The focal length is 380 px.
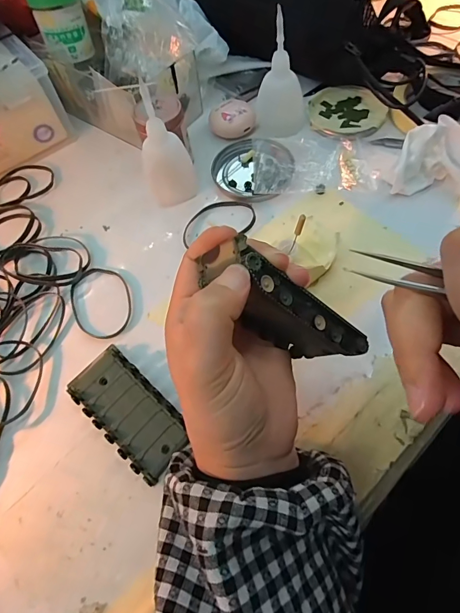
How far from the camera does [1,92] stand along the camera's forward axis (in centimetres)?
34.2

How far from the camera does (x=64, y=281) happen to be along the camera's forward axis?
0.320m

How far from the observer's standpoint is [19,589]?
0.236 m

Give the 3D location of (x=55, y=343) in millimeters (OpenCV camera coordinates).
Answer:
(-136, 28, 304)

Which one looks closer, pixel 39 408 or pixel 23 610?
pixel 23 610

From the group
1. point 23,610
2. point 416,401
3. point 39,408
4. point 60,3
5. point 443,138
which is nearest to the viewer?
point 416,401

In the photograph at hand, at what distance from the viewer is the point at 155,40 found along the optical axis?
1.198 feet

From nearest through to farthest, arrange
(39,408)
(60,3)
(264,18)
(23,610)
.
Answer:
(23,610) → (39,408) → (60,3) → (264,18)

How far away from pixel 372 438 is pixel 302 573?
0.096 metres

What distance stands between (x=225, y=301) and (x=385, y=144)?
30.5 centimetres

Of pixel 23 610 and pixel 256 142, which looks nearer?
pixel 23 610

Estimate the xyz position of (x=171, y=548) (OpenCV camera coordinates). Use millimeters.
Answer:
(-28, 115, 192)

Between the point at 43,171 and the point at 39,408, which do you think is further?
the point at 43,171

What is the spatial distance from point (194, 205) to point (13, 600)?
305 mm

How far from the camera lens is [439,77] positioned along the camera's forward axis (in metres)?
0.383

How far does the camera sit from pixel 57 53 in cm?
37.6

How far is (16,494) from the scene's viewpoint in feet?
0.849

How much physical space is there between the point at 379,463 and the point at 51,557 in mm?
207

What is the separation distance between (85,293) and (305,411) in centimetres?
20.1

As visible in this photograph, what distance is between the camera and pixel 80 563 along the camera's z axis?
237 mm

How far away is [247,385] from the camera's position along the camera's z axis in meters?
0.174

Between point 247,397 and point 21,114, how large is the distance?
0.373m

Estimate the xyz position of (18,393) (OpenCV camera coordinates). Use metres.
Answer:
(-0.155, 0.062, 0.287)
